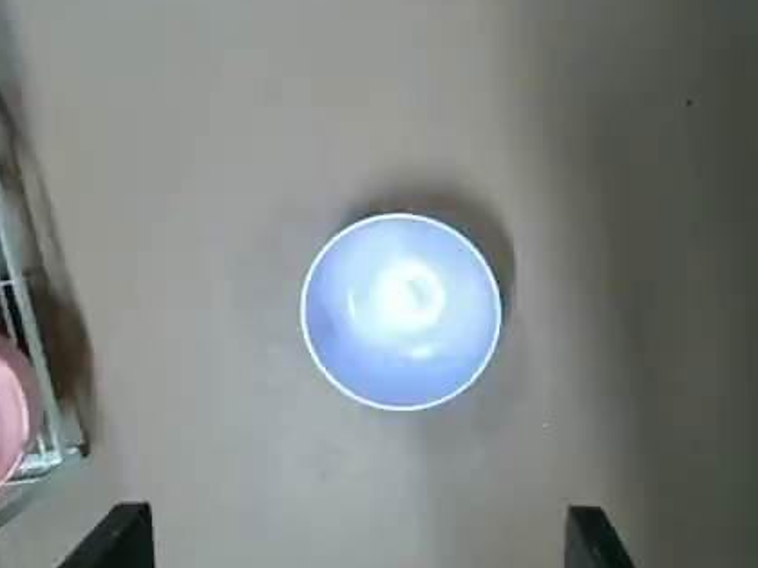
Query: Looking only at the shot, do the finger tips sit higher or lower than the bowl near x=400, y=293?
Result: lower
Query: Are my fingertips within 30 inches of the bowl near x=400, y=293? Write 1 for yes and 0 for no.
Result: 1
